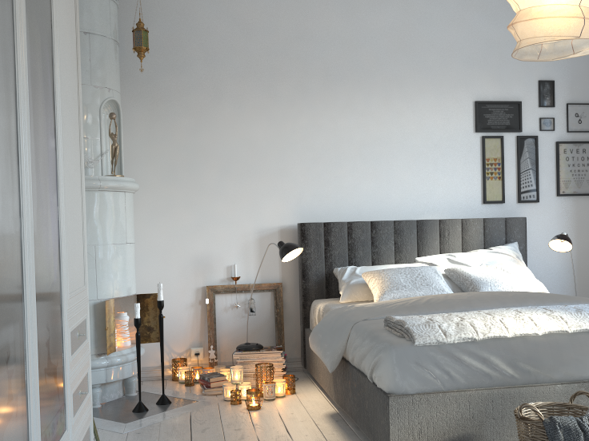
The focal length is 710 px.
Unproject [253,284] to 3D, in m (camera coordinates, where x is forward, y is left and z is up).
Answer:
(4.95, 0.29, -0.44)

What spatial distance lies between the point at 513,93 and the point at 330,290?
204cm

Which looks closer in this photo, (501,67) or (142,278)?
(142,278)

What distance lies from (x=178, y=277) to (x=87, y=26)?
5.66 ft

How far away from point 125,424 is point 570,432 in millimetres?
2287

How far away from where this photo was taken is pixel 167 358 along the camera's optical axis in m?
4.89

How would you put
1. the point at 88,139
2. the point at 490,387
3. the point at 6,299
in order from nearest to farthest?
1. the point at 6,299
2. the point at 490,387
3. the point at 88,139

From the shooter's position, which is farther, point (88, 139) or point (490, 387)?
point (88, 139)

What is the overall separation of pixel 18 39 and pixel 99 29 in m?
2.77

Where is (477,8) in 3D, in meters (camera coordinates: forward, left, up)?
(5.27, -1.36, 1.57)

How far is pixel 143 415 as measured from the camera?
390 centimetres

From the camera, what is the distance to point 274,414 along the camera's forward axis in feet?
12.6

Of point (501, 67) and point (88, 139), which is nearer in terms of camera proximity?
point (88, 139)

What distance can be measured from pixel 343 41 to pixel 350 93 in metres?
0.38

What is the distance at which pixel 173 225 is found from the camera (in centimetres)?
491

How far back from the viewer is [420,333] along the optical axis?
2.93 metres

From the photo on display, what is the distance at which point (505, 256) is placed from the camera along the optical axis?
4881 millimetres

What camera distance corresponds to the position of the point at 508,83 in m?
5.29

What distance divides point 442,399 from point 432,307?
845 mm

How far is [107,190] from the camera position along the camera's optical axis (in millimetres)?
4163

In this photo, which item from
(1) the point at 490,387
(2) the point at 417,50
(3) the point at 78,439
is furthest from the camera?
(2) the point at 417,50

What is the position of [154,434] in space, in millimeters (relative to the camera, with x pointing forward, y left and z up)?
(3553, 700, -1074)

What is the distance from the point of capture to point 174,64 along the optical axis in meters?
4.92
